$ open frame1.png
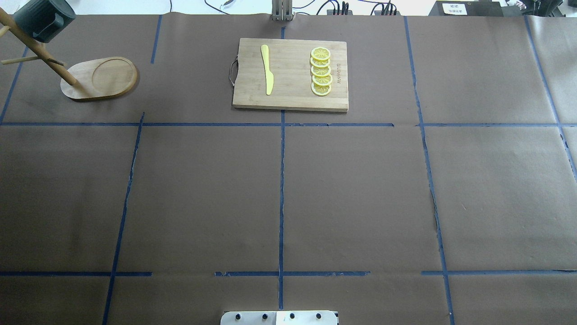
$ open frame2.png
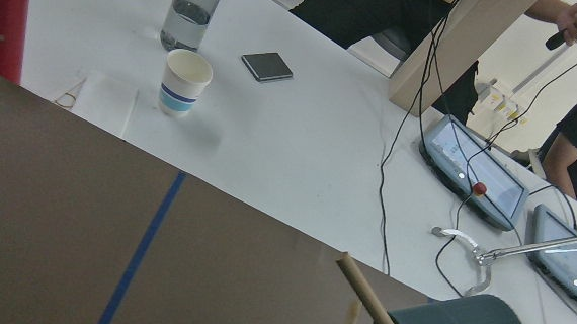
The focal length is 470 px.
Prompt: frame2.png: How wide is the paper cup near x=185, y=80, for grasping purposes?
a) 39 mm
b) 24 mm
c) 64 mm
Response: c

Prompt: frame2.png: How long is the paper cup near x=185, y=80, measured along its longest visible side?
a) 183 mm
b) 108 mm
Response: b

